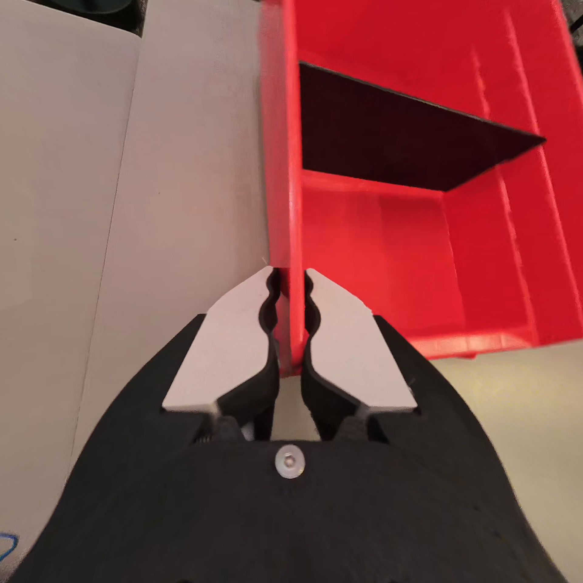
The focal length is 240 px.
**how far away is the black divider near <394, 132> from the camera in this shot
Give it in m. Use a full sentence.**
The camera sees the black divider near <394, 132> at a depth of 0.164 m.

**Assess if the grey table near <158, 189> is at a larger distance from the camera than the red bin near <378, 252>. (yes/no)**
No.

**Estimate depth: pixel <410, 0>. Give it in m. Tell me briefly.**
The range from the camera to pixel <410, 0> is 0.191 m.

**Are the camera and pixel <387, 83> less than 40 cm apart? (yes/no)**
Yes.

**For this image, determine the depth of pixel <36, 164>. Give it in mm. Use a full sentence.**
In this image, the depth of pixel <36, 164> is roughly 210 mm.

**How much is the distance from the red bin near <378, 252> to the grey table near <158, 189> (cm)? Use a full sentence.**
A straight line from the red bin near <378, 252> to the grey table near <158, 189> would be 18.3 cm long.

